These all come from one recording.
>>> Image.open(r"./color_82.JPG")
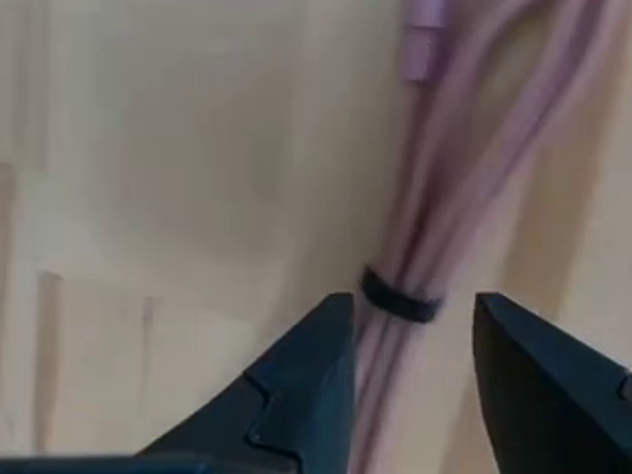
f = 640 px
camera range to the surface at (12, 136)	12.8 cm.
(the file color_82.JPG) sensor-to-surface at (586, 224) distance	11.3 cm.
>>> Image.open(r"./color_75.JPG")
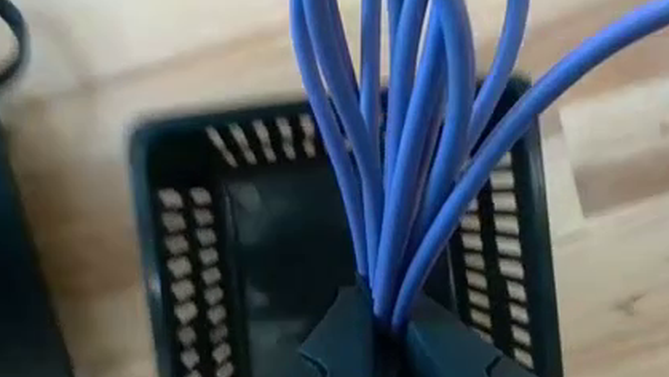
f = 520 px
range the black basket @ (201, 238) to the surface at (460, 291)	9.7 cm.
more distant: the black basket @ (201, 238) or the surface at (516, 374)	The black basket @ (201, 238).
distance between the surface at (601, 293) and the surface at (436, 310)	15.1 cm.
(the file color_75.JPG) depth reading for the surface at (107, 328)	20.0 cm.
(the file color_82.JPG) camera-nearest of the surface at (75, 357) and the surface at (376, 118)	The surface at (376, 118).
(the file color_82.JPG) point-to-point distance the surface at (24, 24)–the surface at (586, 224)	11.0 cm.
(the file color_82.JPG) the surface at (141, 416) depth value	14.7 cm.
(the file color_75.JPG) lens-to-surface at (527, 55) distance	20.7 cm.
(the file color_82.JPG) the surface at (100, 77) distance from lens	12.1 cm.
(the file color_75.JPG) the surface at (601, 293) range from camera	20.8 cm.
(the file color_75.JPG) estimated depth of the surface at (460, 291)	19.1 cm.
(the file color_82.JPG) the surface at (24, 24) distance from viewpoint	12.0 cm.
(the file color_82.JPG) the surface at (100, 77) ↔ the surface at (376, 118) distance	5.2 cm.
